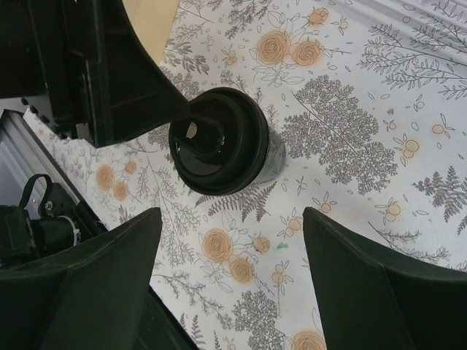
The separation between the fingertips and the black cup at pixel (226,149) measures 8 cm.
